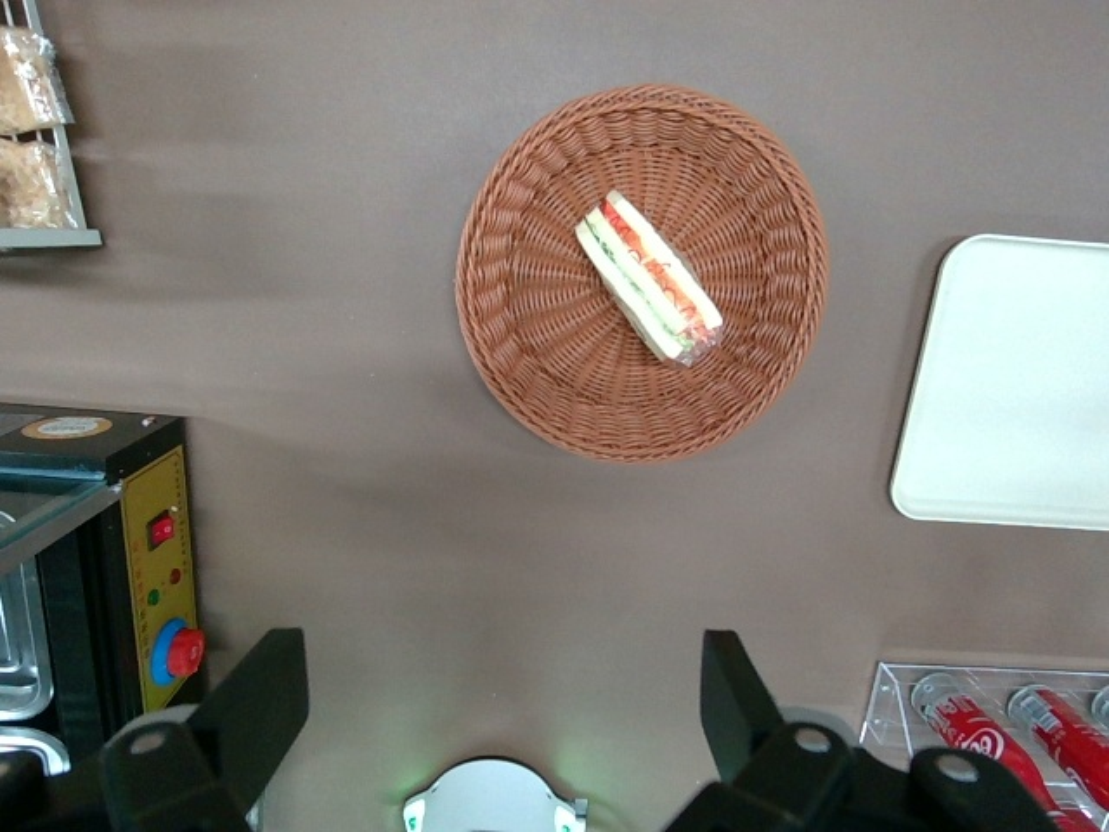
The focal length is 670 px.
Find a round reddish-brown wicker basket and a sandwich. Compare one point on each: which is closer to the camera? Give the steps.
Round reddish-brown wicker basket: at (520, 347), depth ≈ 58.0 cm
Sandwich: at (652, 278), depth ≈ 49.0 cm
Comparison: 49.0 < 58.0
Answer: sandwich
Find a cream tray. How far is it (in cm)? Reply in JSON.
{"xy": [1024, 380], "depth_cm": 61.4}
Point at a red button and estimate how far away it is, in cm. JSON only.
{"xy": [189, 650], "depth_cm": 59.9}
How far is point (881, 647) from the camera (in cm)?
69.5
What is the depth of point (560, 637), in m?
0.68
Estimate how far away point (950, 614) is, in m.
0.69
